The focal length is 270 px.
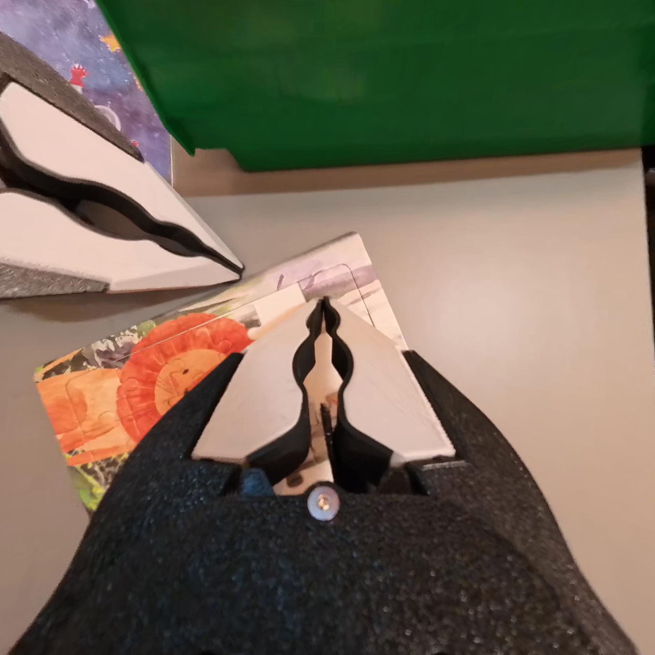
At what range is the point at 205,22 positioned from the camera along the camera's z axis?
0.078 m

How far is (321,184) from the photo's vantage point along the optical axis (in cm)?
16.7

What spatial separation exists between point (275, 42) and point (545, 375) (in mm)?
197

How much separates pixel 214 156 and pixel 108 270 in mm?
103

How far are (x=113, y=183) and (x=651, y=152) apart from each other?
11.24 inches

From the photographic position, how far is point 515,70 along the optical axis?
9.9 cm

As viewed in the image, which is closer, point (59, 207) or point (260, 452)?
point (260, 452)

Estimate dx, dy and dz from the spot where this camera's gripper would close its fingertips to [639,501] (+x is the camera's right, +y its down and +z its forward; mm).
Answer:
(176, 113, 2)

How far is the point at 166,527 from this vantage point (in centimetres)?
4.8

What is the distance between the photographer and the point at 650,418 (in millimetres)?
155

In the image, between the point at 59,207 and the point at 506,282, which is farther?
the point at 506,282

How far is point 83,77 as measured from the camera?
16.9 centimetres

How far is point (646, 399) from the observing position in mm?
155

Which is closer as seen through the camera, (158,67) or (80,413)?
(158,67)

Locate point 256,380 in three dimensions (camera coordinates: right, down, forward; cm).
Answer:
(-2.2, 1.6, 8.4)

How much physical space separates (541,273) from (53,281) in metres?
0.233

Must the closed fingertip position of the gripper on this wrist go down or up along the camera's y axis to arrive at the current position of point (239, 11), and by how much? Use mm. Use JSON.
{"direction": "up", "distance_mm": 71}

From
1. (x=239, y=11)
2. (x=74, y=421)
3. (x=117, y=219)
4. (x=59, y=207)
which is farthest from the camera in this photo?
(x=74, y=421)

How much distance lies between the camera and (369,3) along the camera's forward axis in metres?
0.074

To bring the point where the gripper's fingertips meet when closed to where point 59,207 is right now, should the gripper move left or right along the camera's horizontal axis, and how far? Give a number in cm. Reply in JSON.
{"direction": "left", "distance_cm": 9.7}

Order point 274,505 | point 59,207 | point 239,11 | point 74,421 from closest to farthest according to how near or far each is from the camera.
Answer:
point 274,505
point 239,11
point 59,207
point 74,421

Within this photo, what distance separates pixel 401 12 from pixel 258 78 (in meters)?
0.050

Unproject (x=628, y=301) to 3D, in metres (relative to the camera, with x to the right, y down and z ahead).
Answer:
(0.172, -0.015, 0.157)

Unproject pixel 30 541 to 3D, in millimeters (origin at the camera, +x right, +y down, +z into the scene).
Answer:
(-182, 131, 168)

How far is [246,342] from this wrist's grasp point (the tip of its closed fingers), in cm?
5.6

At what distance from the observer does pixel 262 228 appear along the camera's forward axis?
168 mm
